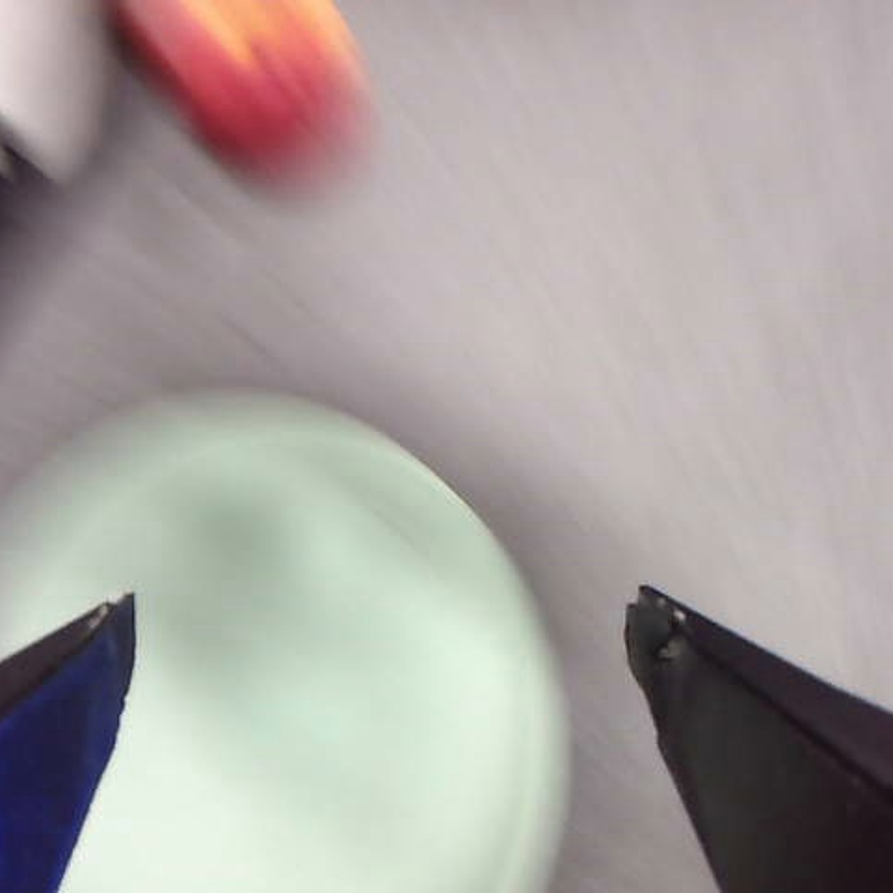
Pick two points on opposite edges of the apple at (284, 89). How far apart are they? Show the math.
Physical size ≈ 8.1 cm
Edge pixels: (160, 89), (363, 89)
Apparent size = 363 − 160 = 203 px
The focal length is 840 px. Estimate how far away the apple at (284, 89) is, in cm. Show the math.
Depth = focal length × physical size / apparent size = 840 × 8.1 / 203 = 33.5 cm
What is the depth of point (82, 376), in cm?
34.7
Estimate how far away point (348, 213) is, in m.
0.33
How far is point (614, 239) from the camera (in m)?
0.30
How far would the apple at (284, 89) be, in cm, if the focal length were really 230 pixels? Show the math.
Depth = focal length × physical size / apparent size = 230 × 8.1 / 203 = 9.2 cm
